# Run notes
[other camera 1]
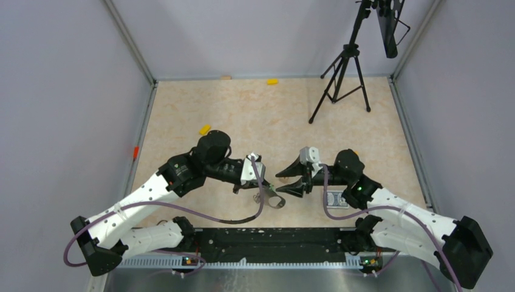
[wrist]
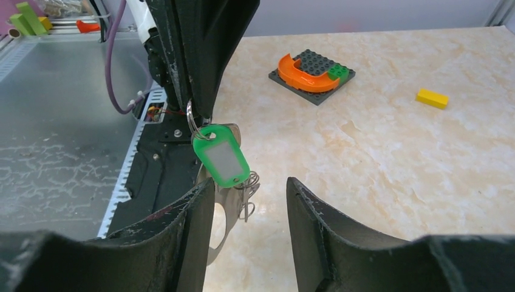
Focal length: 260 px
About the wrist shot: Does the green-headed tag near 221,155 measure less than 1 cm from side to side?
No
